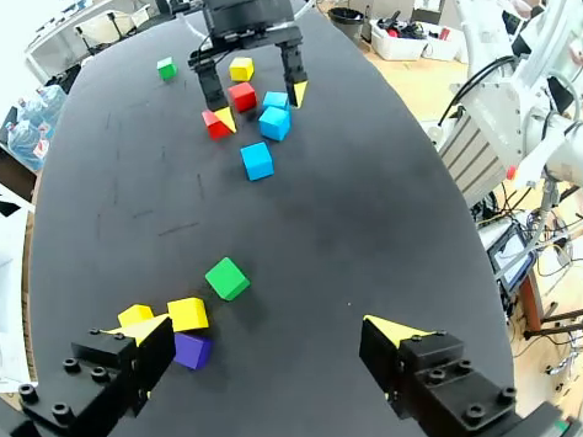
<question>Switching sharp focus from the yellow cube at (242,68) to the purple cube at (193,351), should the focus distance move nearer or farther?</question>
<answer>nearer</answer>
<question>Assuming the yellow cube at (242,68) and the small green cube at (225,277) were identical in real size, which would cover fewer pixels, the yellow cube at (242,68) or the small green cube at (225,277)?</question>
<answer>the yellow cube</answer>
<question>Taking the top-left corner as the origin, which would have the minimum y pixel coordinate, the blue cube at (258,163) or the purple cube at (193,351)?</question>
<answer>the blue cube</answer>
<question>After rotating the image 180 degrees, would the purple cube at (193,351) be shown lower than the blue cube at (258,163)?</question>
<answer>no</answer>
